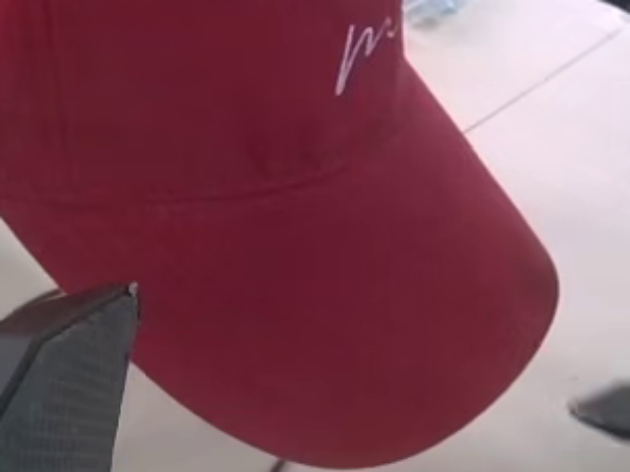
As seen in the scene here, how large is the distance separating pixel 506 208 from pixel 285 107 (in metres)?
0.077

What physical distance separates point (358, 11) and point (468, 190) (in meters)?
0.059

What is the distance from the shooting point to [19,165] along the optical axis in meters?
0.172

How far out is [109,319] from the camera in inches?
3.68

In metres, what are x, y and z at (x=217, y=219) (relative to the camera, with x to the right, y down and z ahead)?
(-0.021, -0.004, 0.183)

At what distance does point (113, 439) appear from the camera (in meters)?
0.093

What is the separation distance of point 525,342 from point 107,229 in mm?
108

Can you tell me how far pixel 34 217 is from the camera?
17.9cm

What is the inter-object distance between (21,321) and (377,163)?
12.0cm

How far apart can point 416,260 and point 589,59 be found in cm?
58.8

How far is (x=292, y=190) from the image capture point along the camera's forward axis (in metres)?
0.185

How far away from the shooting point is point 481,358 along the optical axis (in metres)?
0.207

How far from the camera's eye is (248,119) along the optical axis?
0.173 metres

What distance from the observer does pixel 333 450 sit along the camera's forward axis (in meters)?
0.205

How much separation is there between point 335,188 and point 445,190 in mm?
32

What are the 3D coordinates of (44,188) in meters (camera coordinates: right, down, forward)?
(-0.057, -0.010, 0.175)

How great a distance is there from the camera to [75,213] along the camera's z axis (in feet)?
0.586

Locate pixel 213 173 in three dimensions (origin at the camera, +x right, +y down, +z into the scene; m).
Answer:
(-0.022, -0.013, 0.178)
